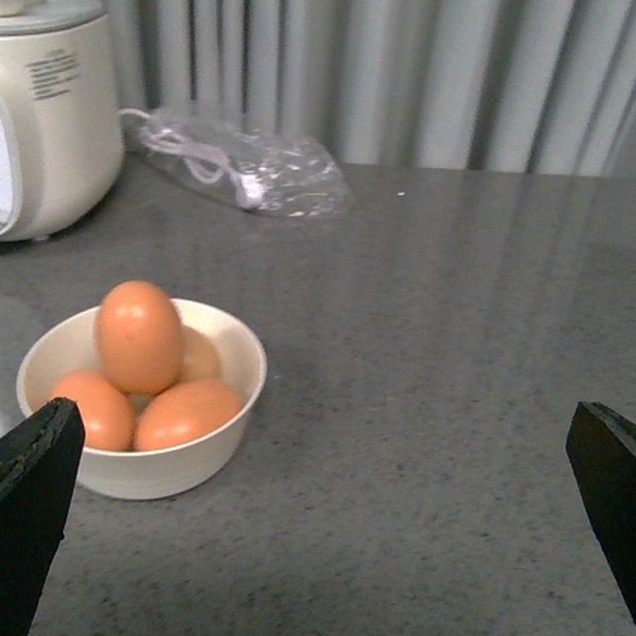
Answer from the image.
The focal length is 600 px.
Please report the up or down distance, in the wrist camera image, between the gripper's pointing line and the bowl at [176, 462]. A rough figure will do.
5 inches down.
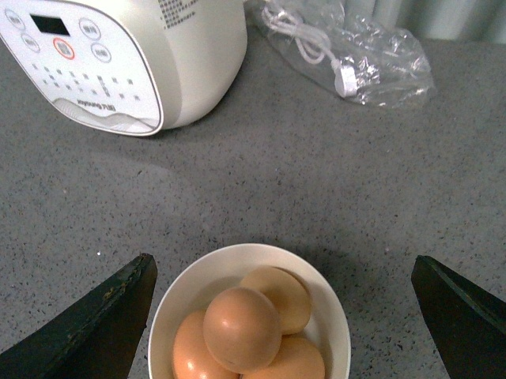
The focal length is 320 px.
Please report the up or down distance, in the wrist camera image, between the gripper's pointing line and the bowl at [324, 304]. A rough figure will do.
4 inches down.
